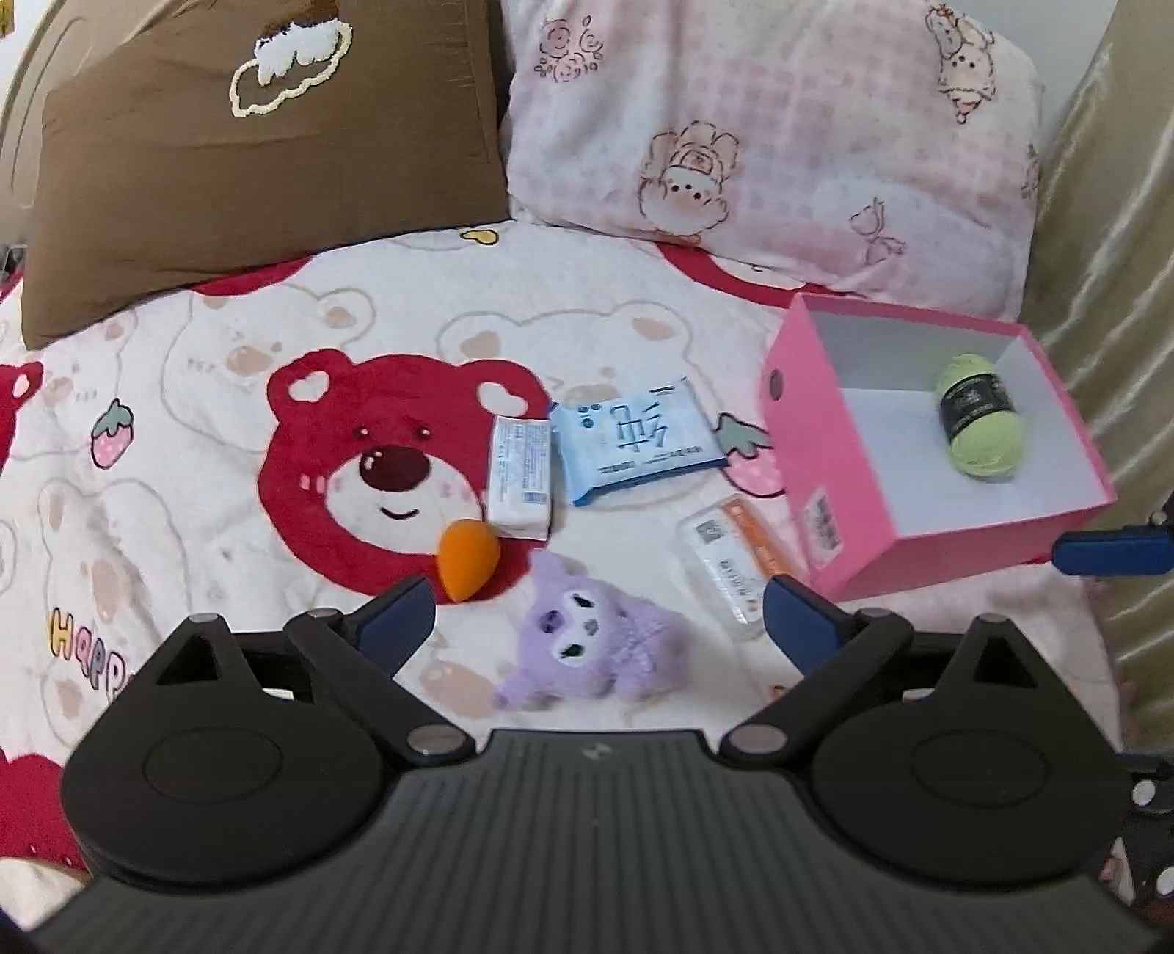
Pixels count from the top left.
Pushing the pink box at (886, 514) to the green yarn ball moves it, in depth from the camera, farther
The pink box at (886, 514), compared to the brown pillow at (173, 180), appears on the right side in the image.
To reach the green yarn ball, the brown pillow at (173, 180) would have to move horizontally in the image, toward the right.
the depth move for the pink box at (886, 514) to reach the blue tissue pack, relative to the camera, is farther
The way the blue tissue pack must go, vertically in the frame, to land at the brown pillow at (173, 180) is up.
Moving the pink box at (886, 514) over to the blue tissue pack requires a horizontal shift in the frame to the left.
